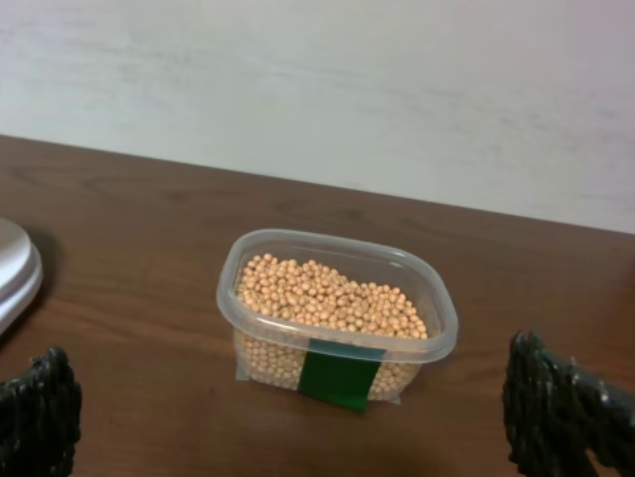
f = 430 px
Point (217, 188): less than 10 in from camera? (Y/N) N
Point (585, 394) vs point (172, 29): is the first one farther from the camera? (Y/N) N
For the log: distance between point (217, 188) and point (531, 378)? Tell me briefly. The distance separating point (217, 188) and point (531, 378) is roughly 19.9 in.
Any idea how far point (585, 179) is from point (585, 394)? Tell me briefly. The distance of point (585, 179) from point (585, 394) is about 26.6 in.
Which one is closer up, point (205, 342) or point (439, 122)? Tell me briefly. Between point (205, 342) and point (439, 122), the one closer to the camera is point (205, 342).
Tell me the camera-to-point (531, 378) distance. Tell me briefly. The estimated depth of point (531, 378) from the camera is 3.4 in.
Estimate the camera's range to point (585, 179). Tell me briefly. The distance from the camera to point (585, 179) is 25.4 in.
